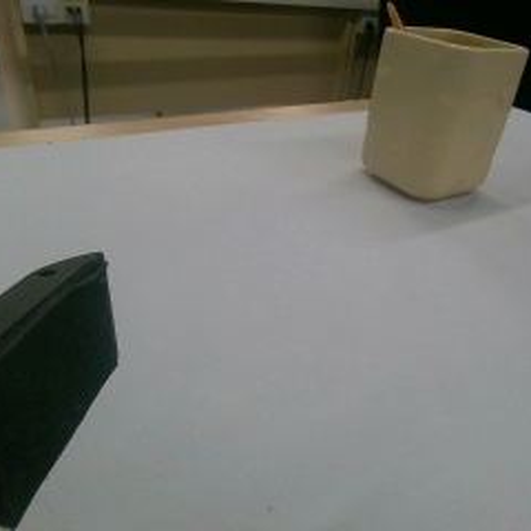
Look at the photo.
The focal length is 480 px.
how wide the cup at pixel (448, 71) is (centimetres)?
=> approximately 10.2 centimetres
